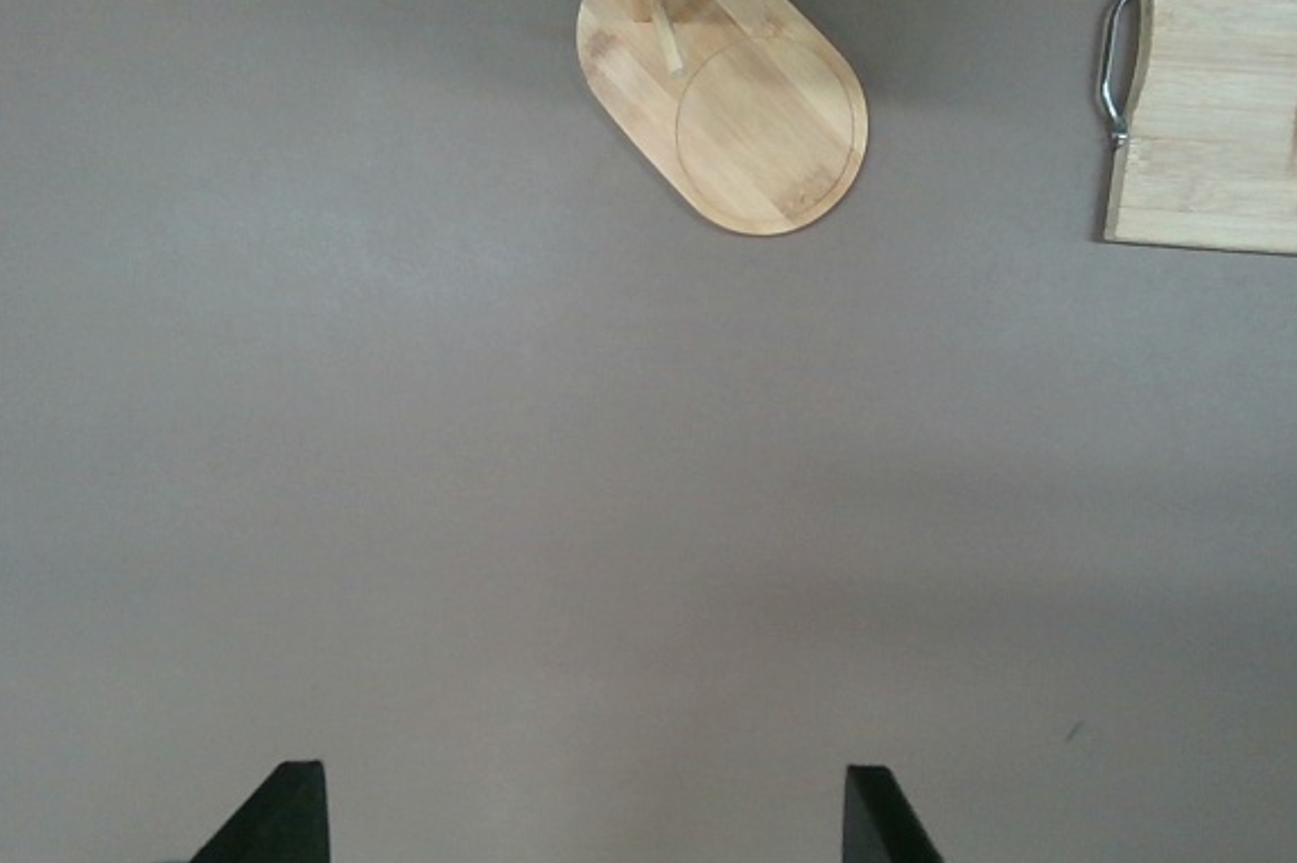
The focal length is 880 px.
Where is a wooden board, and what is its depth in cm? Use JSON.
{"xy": [755, 136], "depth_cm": 58.6}
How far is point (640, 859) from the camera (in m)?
0.680
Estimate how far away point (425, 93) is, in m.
0.595
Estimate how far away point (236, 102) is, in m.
0.599
